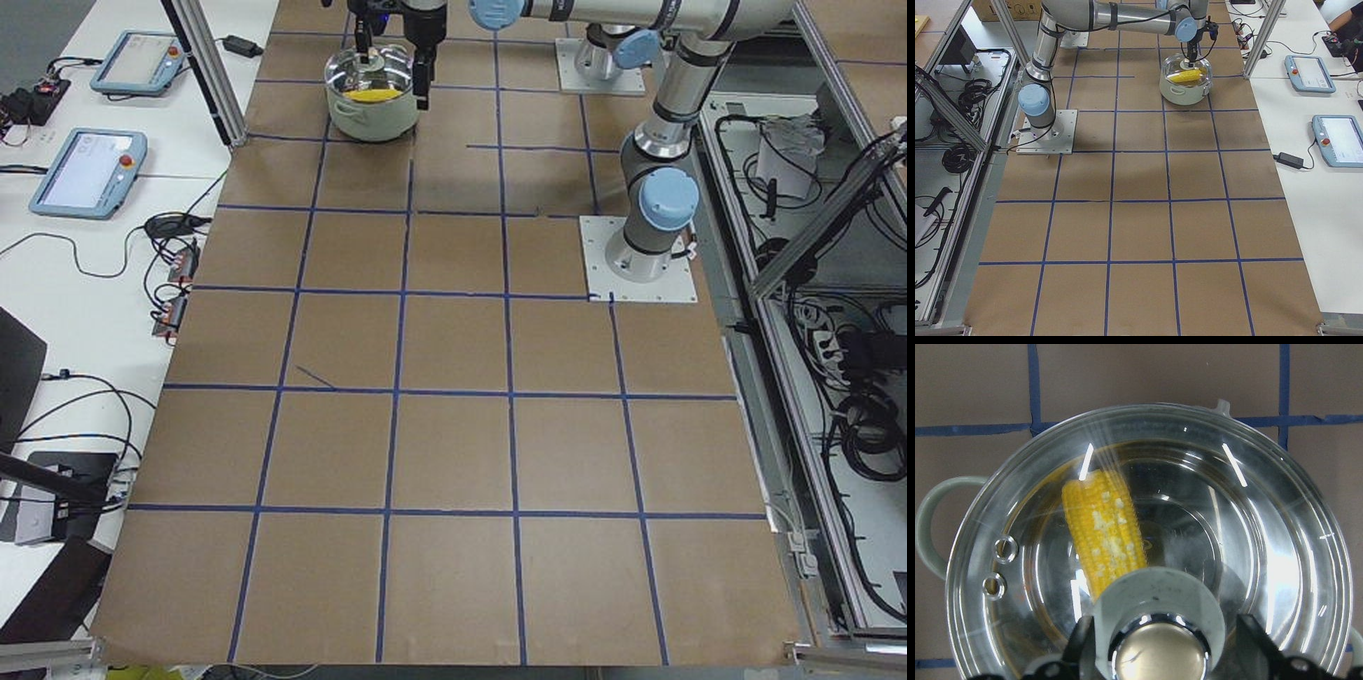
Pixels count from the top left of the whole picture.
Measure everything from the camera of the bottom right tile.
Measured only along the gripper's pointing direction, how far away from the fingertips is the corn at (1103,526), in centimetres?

7.5

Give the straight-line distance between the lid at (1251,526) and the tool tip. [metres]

0.110

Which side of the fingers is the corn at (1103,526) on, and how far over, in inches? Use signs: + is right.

-1.5

